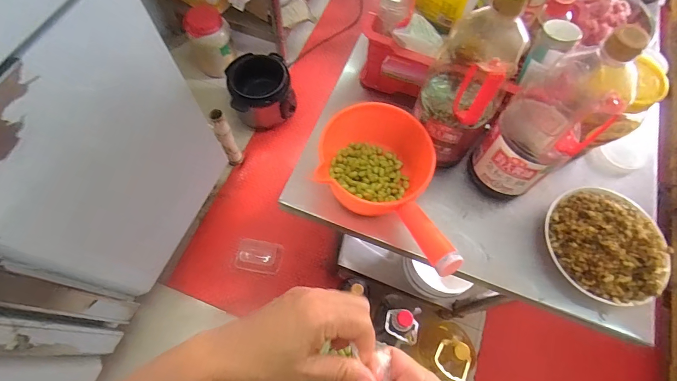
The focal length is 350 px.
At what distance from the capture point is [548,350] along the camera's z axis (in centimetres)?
132.5

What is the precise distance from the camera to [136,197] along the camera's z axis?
87.3cm

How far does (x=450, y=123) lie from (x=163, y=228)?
2.828 ft

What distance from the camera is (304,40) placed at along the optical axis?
178.1 cm

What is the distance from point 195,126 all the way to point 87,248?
1.316 ft

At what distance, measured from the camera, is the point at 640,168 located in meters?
0.63

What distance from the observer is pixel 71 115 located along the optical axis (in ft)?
2.10

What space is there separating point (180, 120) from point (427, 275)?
0.82m

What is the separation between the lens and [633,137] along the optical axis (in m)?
0.63

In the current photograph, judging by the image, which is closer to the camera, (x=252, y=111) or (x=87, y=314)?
(x=87, y=314)

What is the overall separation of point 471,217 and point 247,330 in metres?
0.44

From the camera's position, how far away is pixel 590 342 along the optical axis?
4.096 ft

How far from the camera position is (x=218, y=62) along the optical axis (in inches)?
60.40

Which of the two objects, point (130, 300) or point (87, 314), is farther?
point (130, 300)

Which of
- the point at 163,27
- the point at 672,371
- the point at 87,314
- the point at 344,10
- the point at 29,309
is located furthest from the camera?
the point at 344,10

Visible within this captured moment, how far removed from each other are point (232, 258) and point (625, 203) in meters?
1.14

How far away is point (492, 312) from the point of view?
1.42 m

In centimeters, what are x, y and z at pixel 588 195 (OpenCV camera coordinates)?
(39.2, 0.8, 55.6)

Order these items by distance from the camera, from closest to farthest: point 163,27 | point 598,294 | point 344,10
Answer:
1. point 598,294
2. point 163,27
3. point 344,10

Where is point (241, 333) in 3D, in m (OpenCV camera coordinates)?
(-0.068, 0.101, 0.250)

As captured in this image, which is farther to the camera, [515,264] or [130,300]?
[130,300]

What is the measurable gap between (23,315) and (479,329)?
1.27 metres

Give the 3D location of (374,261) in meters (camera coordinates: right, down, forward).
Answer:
(0.119, 0.234, 1.162)
